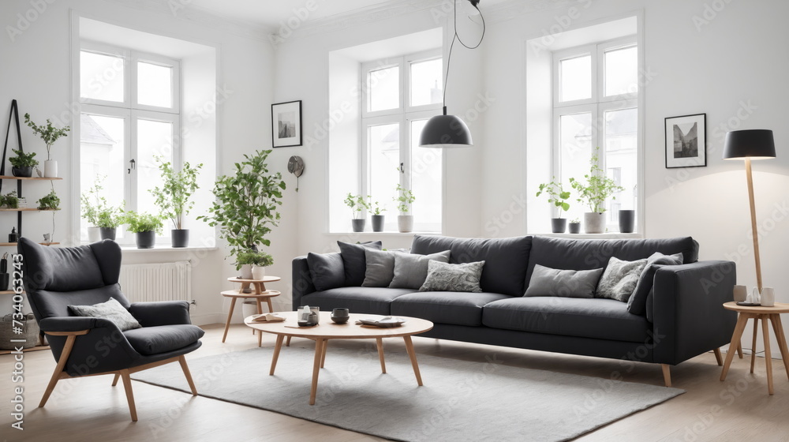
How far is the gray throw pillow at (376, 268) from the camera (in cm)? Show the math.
Edges: (378, 249), (378, 287)
Real size ≈ 31.5 cm
Size in the image = 287 - 249 = 38 px
Focal length ≈ 670 px
Distance = focal length × real size / size in the image = 670 × 31.5 / 38 = 555.4 cm
